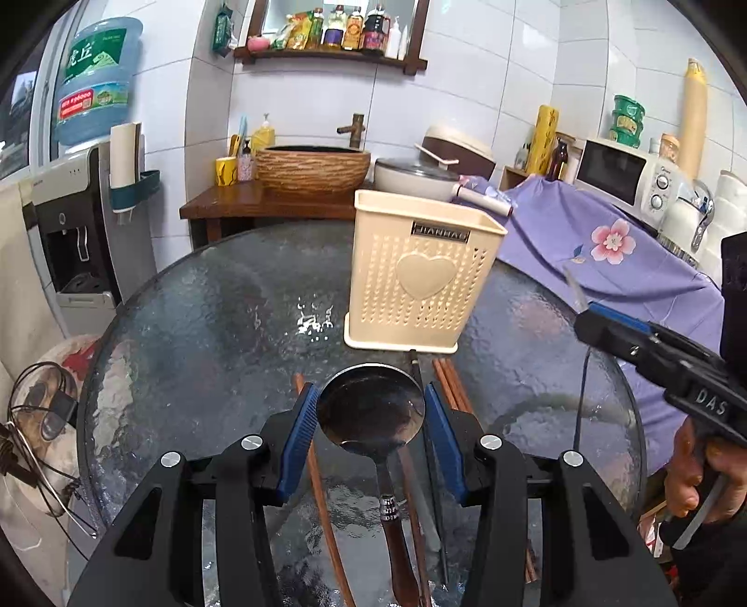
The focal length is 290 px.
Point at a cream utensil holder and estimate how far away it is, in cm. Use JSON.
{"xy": [424, 256], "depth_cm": 24.7}
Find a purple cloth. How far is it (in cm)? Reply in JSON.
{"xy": [559, 226], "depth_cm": 80.1}
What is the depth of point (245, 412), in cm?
22.4
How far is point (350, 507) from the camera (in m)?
0.173
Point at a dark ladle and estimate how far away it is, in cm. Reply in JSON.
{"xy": [369, 407], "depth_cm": 11.7}
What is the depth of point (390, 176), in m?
0.777
